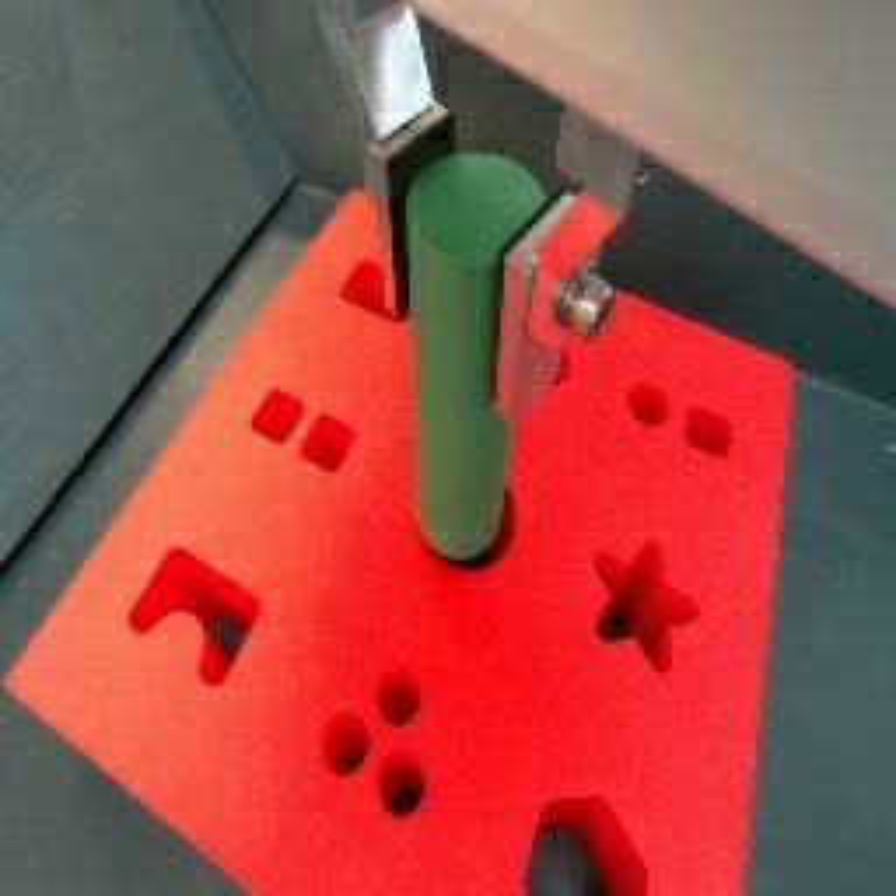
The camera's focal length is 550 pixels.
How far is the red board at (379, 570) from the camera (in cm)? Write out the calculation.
Actual size ≈ 22.8 cm
Opposite edges: (145, 480), (756, 715)
Apparent size = √((756 − 145)² + (715 − 480)²) = 655 px
Distance from the camera = focal length × actual size / apparent size = 550 × 22.8 / 655 = 19.1 cm
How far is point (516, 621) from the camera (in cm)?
18.8
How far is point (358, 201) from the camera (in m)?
0.291
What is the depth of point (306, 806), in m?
0.162
